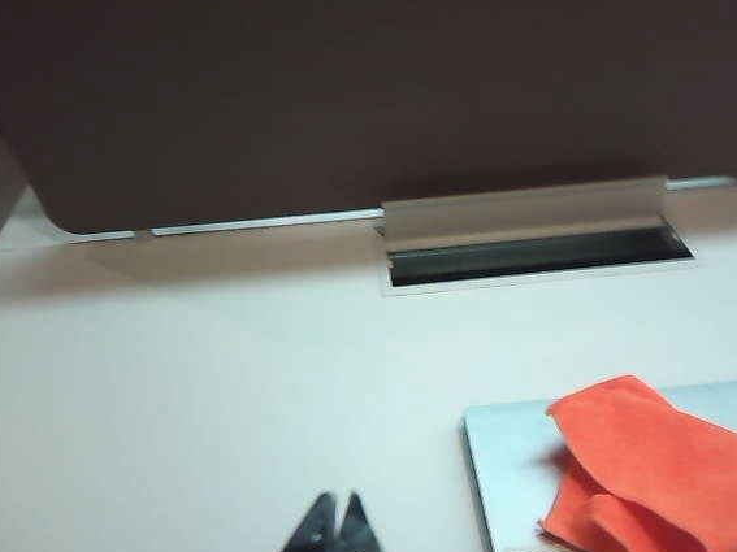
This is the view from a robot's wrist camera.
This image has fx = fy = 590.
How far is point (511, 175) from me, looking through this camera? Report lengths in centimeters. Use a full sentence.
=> Measured from the camera, point (511, 175) is 77.1 cm away.
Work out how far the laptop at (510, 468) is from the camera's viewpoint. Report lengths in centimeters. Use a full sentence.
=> The laptop at (510, 468) lies at roughly 50.0 cm from the camera.
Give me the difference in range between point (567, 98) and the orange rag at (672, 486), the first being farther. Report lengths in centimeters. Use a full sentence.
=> Taking the orange rag at (672, 486) as the reference, point (567, 98) is farther away by 26.0 cm.
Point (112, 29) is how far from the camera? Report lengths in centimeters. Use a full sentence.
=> As far as I can tell, point (112, 29) is 60.6 cm from the camera.
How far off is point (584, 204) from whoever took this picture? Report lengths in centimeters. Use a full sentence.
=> From the lens, point (584, 204) is about 77.4 cm away.
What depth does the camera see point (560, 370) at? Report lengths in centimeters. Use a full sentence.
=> The estimated depth of point (560, 370) from the camera is 60.1 cm.
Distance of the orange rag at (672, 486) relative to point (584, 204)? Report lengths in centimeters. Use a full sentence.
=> Point (584, 204) and the orange rag at (672, 486) are 42.7 cm apart.
